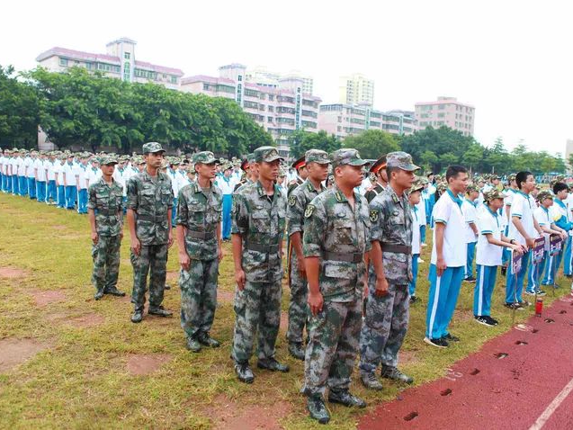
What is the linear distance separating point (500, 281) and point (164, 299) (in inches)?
243

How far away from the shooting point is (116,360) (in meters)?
4.77

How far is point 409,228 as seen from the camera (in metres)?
4.45

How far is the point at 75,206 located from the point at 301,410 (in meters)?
14.2

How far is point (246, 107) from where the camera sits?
79760mm

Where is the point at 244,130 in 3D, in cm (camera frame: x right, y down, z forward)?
(-448, -895, 5167)

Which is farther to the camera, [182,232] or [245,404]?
[182,232]

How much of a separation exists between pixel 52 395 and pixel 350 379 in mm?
2434

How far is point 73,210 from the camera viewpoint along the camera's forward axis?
15.6m

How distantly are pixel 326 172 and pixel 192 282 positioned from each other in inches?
71.9

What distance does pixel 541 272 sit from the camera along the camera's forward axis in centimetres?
854

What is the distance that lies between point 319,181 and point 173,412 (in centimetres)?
229

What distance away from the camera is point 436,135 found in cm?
6852

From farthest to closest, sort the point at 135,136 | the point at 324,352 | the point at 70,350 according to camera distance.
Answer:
the point at 135,136 > the point at 70,350 > the point at 324,352

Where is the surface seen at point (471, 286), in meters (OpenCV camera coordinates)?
(3.29, 1.27, 8.49)

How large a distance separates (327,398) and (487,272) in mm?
3462

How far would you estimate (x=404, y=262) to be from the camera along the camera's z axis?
4.35m

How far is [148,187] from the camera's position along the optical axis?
5.74 metres

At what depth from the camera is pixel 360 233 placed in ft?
12.1

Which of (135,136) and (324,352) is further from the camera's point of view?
(135,136)

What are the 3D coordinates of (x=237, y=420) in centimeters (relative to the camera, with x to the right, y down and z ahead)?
(-38, 158, 374)

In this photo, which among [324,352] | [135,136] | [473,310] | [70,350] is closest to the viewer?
[324,352]
